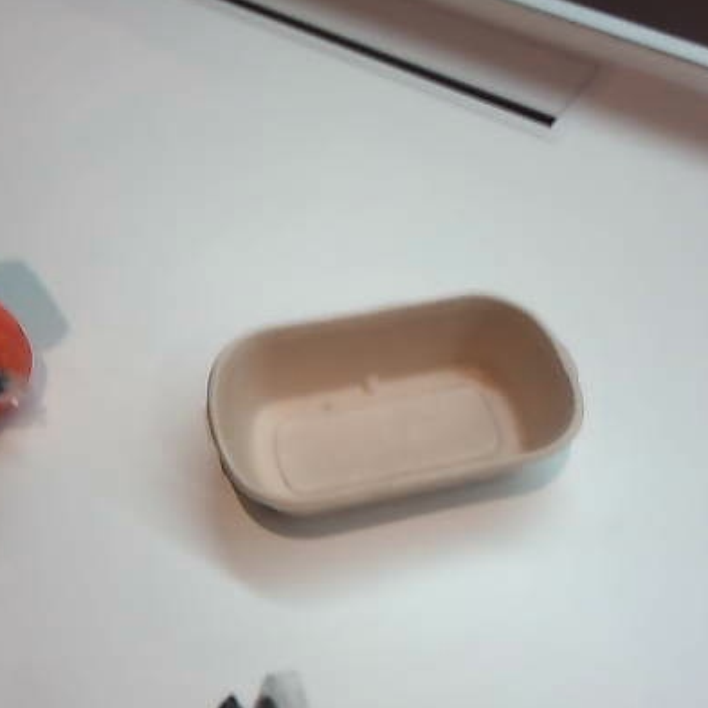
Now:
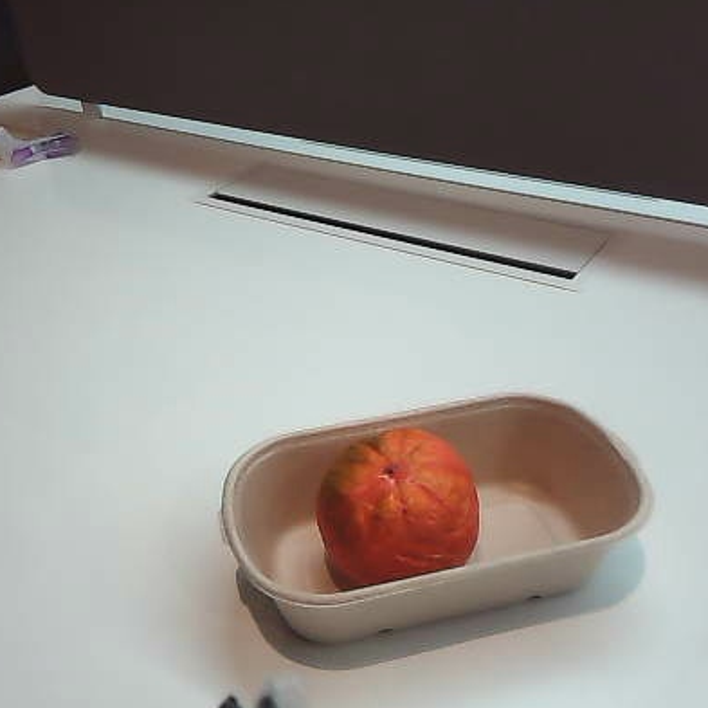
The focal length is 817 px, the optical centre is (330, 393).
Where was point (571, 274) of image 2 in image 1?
[551, 120]
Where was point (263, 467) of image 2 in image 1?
[243, 359]
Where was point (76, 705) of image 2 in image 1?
[86, 566]
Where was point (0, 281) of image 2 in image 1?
out of view
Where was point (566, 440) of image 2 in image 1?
[518, 339]
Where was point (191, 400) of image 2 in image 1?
[168, 256]
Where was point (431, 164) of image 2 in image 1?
out of view
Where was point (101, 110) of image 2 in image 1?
out of view
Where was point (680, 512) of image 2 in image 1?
[608, 402]
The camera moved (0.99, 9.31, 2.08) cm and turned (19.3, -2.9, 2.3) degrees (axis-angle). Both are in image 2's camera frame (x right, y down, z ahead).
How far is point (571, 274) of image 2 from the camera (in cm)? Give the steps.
In image 1: (551, 120)
Lens distortion: small
With the camera's turn undone = (551, 120) rotated by (-19.3, 2.9, -2.3) degrees = (578, 394)
Disparity in y = 394 - 274 = 120 px
Pixels from centre = 394 - 393 = 1 px
Depth = (focal length * move down - pixels from centre * move ahead) / disparity = (817 * 9.31 - 1 * 2.08) / 120 = (7606.27 - 2.08) / 120 = 7604.19 / 120 = 63.4 cm
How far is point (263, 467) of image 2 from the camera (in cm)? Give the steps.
In image 1: (243, 359)
Lens distortion: small
With the camera's turn undone = (243, 359) rotated by (-19.3, 2.9, -2.3) degrees = (286, 644)
Disparity in y = 644 - 467 = 177 px
Pixels from centre = 644 - 393 = 251 px
Depth = (focal length * move down - pixels from centre * move ahead) / disparity = (817 * 9.31 - 251 * 2.08) / 177 = (7606.27 - 522.08) / 177 = 7084.19 / 177 = 40.0 cm
